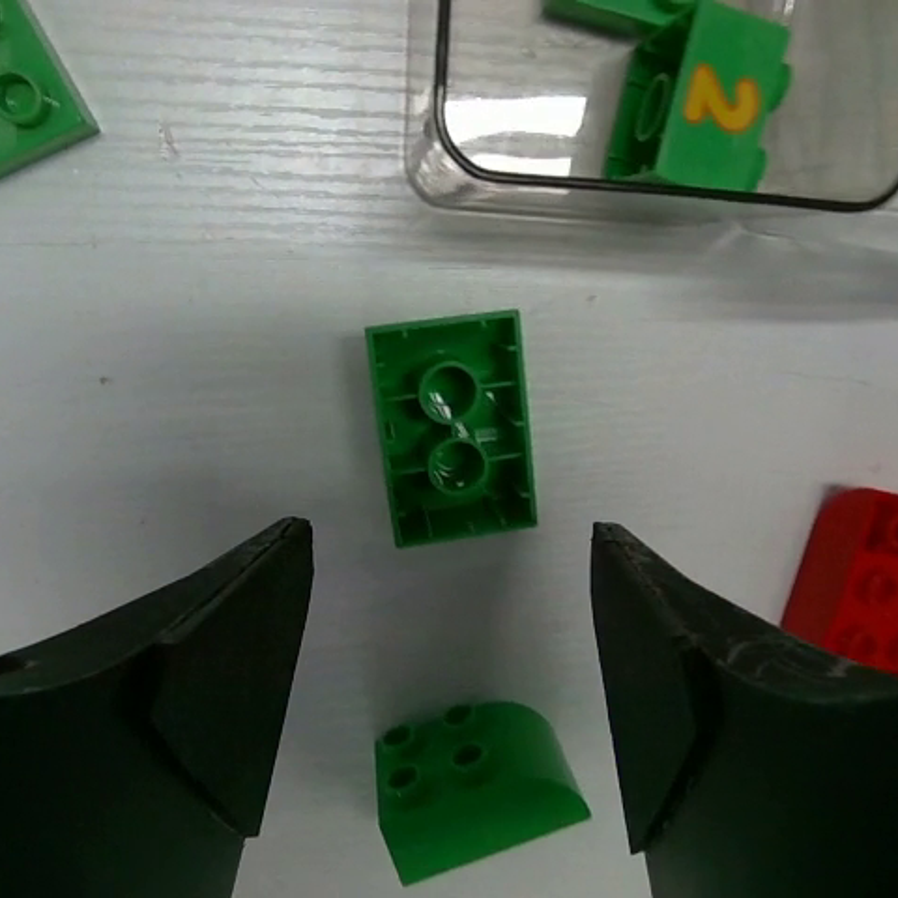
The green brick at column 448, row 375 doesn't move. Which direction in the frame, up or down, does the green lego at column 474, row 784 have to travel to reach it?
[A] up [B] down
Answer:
A
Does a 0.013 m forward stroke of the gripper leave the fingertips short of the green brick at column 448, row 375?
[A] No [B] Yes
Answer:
B
